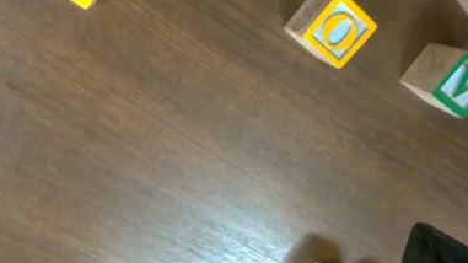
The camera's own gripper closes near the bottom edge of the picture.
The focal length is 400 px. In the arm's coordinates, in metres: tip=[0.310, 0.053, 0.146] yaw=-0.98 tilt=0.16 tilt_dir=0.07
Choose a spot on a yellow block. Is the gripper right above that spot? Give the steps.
Yellow block: at (342, 30)
Going straight down, the gripper lands at: (160, 89)
Error right in the image ≈ 0.097 m
Error up in the image ≈ 0.040 m
Image right, in the arm's axes = (cos(yaw), sin(yaw)) = (cos(-0.98), sin(-0.98)) = (0.557, -0.830)
Image up, in the arm's axes = (-sin(yaw), cos(yaw)) = (0.830, 0.557)
Move = error right · image right + error up · image up = 0.097 · (0.557, -0.830) + 0.040 · (0.830, 0.557) = (0.087, -0.058) m
Goal = tip + move = (0.310, 0.053) + (0.087, -0.058) = (0.397, -0.005) m
Distance to move = √(0.087² + (-0.058)²) = 0.105 m
Lined up (within 0.02 m)? 0.105 ≥ 0.02, so no
